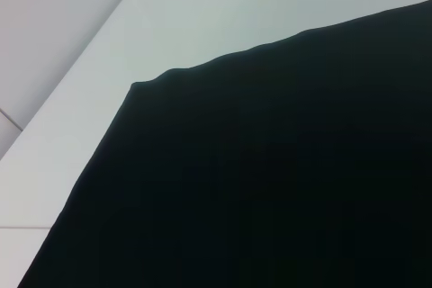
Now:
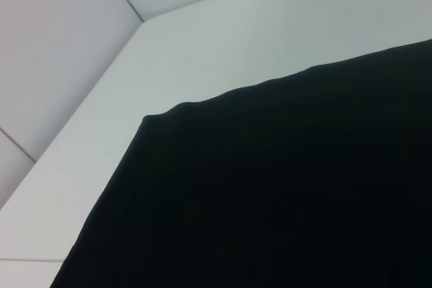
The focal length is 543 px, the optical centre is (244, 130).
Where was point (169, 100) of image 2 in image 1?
[158, 67]
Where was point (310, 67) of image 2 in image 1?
[303, 32]
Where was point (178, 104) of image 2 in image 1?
[167, 71]
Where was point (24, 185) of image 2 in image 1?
[11, 154]
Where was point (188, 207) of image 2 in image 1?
[177, 174]
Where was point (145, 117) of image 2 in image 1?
[133, 84]
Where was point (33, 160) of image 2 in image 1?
[20, 129]
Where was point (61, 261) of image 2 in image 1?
[49, 229]
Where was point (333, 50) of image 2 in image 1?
[325, 15]
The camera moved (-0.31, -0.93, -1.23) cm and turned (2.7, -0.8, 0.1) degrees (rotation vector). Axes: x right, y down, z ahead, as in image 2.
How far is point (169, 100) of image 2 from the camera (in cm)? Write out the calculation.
In image 1: (158, 67)
Lens distortion: small
With the camera's turn undone = (158, 67) rotated by (-2.7, 0.8, -0.1) degrees = (166, 93)
Disparity in y = 93 − 100 = -7 px, too small to triangulate
Estimated depth ≈ 82.6 cm
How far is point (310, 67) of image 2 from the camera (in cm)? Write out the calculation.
In image 1: (303, 32)
Lens distortion: small
With the camera's turn undone = (303, 32) rotated by (-2.7, 0.8, -0.1) degrees = (310, 58)
Disparity in y = 58 − 67 = -9 px, too small to triangulate
Estimated depth ≈ 67.5 cm
